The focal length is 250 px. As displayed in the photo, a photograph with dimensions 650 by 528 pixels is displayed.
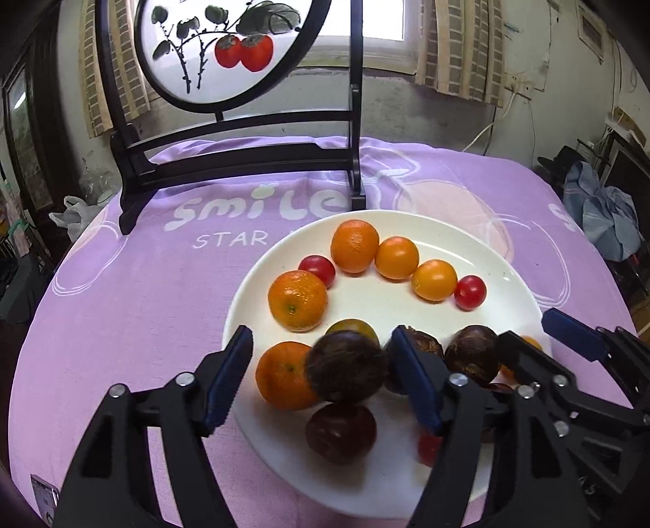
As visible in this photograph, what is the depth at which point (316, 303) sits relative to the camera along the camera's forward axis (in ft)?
0.555

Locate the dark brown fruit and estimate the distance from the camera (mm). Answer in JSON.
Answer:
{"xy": [345, 372], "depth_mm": 108}

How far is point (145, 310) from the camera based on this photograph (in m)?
0.199

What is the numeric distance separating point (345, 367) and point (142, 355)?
7.17 inches

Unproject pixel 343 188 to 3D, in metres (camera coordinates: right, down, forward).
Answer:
(0.030, -0.106, 0.319)

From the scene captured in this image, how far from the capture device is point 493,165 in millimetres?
369

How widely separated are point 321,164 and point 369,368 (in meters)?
0.270

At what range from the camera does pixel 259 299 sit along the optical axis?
186 mm

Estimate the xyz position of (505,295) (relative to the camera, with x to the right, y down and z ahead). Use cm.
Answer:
(17.2, 2.6, 18.6)

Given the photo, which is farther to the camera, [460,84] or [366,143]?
[460,84]

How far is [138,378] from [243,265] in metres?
0.148

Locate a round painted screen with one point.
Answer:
(211, 44)

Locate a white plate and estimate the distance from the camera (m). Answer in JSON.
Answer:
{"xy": [507, 284], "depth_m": 0.187}

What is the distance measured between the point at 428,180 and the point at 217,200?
296 millimetres

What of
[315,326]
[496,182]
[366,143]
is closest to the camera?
[315,326]

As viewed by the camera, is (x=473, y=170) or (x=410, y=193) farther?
(x=473, y=170)

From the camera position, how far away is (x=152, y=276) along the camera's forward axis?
0.226 meters

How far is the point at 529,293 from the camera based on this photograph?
6.54 inches

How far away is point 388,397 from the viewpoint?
0.149 metres

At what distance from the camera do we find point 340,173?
13.62 inches
